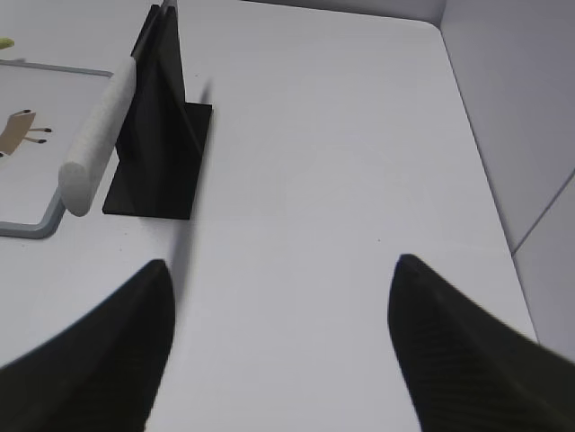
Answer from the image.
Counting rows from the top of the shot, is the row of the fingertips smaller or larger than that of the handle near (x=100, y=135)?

The row number is larger for the fingertips.

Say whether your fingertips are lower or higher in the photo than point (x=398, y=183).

In the photo, the fingertips appear lower than point (x=398, y=183).

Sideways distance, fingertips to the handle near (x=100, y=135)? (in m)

It's 0.108 meters to the left.

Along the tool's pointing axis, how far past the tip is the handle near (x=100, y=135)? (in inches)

Around 6.4 inches forward.

